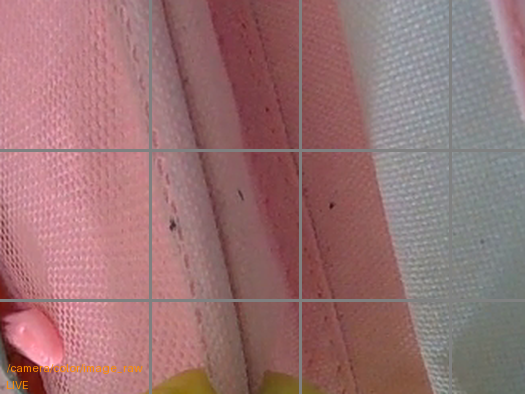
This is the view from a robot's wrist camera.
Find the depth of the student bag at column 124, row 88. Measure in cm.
Maybe 8.5 centimeters.
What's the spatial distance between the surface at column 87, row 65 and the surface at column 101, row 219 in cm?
That's roughly 2.4 centimeters.
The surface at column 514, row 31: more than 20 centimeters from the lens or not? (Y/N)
N
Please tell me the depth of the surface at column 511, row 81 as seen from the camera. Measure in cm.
That's 7.8 centimeters.
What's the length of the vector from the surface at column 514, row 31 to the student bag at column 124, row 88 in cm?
Approximately 5.0 centimeters.
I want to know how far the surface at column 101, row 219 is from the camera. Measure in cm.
It's about 9.7 centimeters away.
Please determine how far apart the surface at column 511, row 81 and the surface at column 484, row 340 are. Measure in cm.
That's roughly 3.7 centimeters.
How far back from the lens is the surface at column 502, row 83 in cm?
It's about 7.9 centimeters away.
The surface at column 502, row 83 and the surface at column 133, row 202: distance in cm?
My estimate is 5.2 centimeters.
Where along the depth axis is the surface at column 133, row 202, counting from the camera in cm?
That's 9.0 centimeters.
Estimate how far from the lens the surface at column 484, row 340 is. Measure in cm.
Somewhere near 9.1 centimeters.
